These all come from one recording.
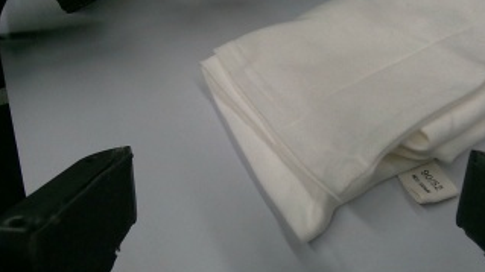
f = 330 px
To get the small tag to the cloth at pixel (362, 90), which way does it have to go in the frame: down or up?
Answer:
up
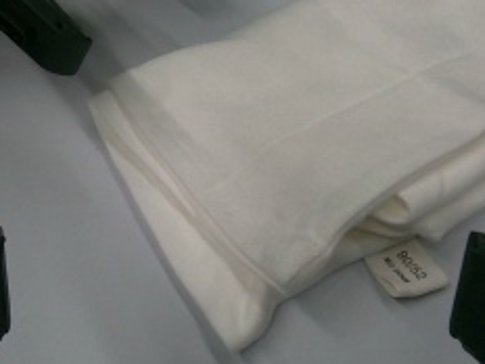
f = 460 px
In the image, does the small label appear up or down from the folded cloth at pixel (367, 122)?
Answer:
down
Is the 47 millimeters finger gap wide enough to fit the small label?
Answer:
yes
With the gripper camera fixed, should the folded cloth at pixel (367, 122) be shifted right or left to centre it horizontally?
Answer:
left
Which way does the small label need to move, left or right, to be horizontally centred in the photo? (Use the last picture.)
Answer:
left
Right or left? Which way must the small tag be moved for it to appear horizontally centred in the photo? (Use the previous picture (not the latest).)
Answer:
left
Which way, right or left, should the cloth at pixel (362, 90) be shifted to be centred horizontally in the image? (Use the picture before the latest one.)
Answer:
left
